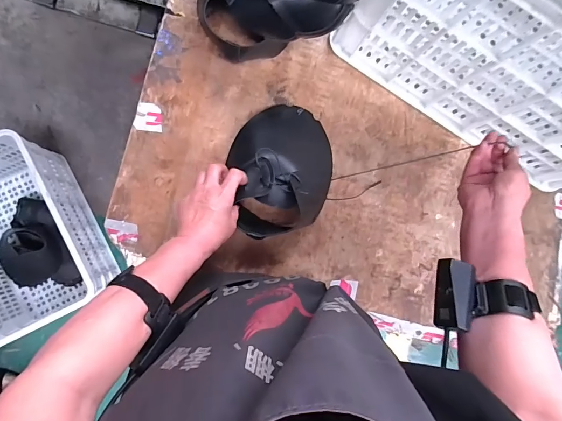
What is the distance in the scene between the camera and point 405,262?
63.0 cm

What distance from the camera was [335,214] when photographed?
0.622m

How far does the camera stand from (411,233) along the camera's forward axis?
2.115ft

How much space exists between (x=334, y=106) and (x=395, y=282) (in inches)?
12.88

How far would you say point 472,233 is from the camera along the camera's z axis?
16.90 inches

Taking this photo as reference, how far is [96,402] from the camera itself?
28.3 cm

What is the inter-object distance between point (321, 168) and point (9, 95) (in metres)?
1.167

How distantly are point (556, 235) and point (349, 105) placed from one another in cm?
46.8

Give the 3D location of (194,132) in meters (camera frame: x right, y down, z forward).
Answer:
(-0.149, -0.134, 0.591)

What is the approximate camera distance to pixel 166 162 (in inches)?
22.90

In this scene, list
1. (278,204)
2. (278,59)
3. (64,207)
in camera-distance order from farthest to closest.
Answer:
(64,207) > (278,59) > (278,204)

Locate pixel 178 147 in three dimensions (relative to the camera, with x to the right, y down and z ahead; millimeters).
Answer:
(-175, -108, 586)

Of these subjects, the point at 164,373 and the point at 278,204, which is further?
the point at 278,204

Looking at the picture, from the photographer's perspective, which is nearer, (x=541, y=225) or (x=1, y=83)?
(x=541, y=225)

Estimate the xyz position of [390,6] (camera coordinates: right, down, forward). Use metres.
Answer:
(0.154, -0.289, 0.509)

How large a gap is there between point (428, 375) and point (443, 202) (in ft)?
1.479

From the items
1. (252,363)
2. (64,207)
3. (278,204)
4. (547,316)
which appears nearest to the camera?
(252,363)

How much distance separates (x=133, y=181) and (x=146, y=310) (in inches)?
11.86

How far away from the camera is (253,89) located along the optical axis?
2.006 feet

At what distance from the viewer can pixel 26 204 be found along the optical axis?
1070mm

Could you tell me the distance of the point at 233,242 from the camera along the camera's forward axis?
57.3 centimetres

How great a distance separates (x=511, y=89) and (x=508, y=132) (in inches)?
6.59

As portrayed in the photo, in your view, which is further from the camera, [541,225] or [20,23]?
[20,23]
